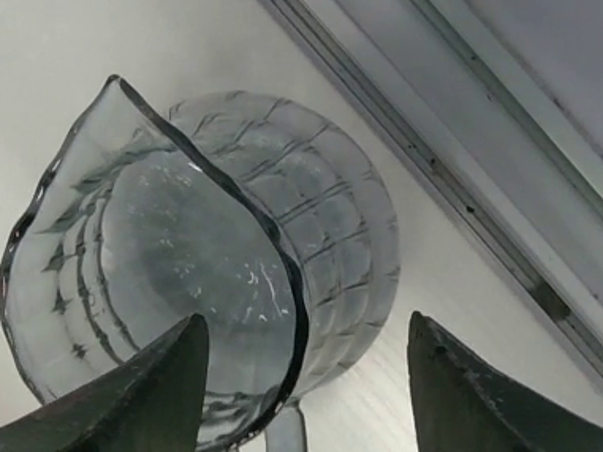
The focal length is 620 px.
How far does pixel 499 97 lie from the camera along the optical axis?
0.217 metres

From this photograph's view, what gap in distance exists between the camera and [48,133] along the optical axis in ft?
0.801

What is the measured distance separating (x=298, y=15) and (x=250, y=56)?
0.074 ft

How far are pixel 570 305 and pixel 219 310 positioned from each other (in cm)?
12.7

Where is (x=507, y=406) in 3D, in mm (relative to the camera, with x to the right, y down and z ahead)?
(30, 26, 88)

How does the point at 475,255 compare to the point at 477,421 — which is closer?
the point at 477,421

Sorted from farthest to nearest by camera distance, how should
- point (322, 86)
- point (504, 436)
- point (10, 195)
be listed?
1. point (10, 195)
2. point (322, 86)
3. point (504, 436)

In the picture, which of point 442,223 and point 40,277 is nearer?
point 40,277

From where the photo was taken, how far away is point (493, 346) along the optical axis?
0.222m

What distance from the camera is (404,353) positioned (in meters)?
0.229

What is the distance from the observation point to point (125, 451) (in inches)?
3.15

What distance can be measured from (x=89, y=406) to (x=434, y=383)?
58 millimetres

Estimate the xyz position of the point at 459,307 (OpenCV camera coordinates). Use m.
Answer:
(0.057, 0.030, 0.222)

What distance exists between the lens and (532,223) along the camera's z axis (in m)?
0.222

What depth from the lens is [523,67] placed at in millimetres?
210

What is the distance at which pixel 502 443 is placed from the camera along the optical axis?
7.4 cm

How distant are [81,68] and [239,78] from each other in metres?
0.062

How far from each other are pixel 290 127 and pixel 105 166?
0.077 meters

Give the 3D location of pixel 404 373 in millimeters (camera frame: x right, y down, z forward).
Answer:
(39, 56, 230)

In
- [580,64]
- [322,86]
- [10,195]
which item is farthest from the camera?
[10,195]

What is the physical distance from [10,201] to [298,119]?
0.123 m

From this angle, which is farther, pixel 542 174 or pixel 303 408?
pixel 303 408

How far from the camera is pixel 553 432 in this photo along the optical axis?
0.078m
